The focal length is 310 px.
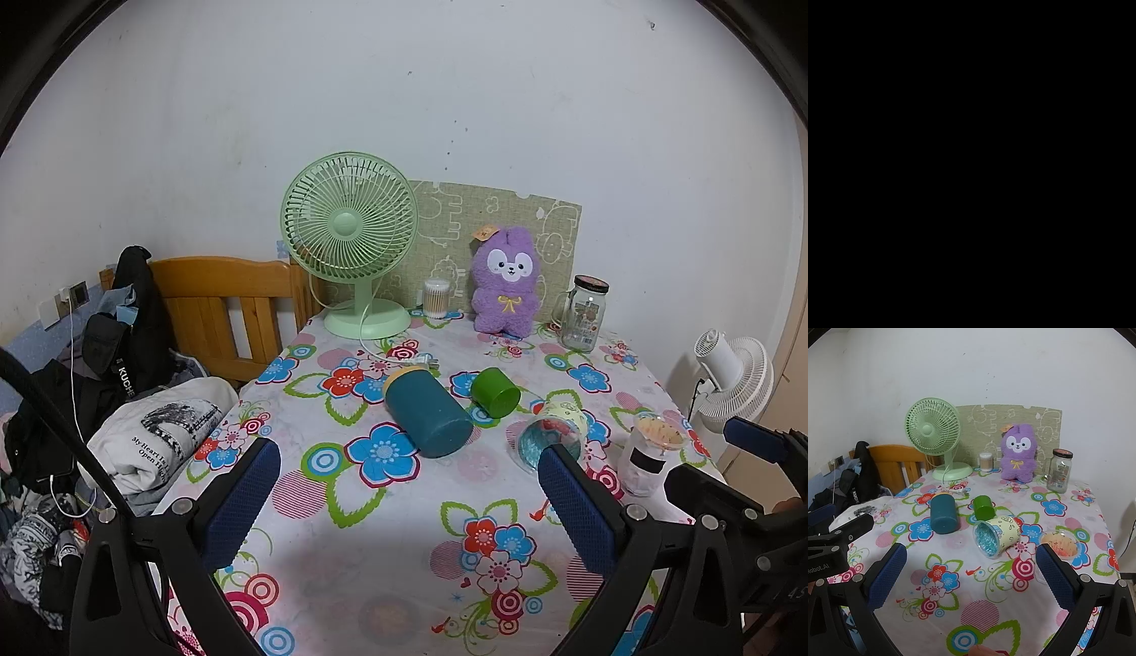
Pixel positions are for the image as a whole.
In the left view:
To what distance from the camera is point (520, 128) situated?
1.581 ft

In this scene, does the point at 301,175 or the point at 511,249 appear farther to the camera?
the point at 511,249

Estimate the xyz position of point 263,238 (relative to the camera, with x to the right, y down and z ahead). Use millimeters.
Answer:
(-347, -277, 656)

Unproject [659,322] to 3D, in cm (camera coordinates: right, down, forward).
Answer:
(67.4, -8.1, 62.5)

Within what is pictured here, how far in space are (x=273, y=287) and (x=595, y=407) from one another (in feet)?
2.300

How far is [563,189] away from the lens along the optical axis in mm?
534

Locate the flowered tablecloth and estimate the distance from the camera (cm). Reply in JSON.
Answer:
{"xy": [383, 510], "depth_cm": 26.4}

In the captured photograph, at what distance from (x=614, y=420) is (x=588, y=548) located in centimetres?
39.6

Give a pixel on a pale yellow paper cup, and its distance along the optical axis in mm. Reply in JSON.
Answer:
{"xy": [551, 435], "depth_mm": 299}

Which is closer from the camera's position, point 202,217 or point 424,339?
point 424,339

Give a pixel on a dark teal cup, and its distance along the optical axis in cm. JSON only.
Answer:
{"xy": [427, 412], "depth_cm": 31.6}

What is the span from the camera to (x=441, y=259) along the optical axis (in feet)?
2.125

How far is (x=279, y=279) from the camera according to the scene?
66.6cm

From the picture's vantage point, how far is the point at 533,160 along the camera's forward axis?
51.5cm

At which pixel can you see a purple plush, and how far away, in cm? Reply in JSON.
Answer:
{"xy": [507, 283], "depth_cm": 55.6}

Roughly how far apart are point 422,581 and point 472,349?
1.321 ft

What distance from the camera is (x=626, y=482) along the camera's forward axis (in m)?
0.261

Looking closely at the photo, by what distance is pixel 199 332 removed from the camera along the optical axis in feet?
2.529

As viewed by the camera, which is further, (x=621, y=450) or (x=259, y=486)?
(x=621, y=450)

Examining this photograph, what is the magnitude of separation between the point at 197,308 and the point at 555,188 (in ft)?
3.141

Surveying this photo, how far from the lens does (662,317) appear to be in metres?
0.618

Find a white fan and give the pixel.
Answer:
(733,383)

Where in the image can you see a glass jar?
(584, 313)
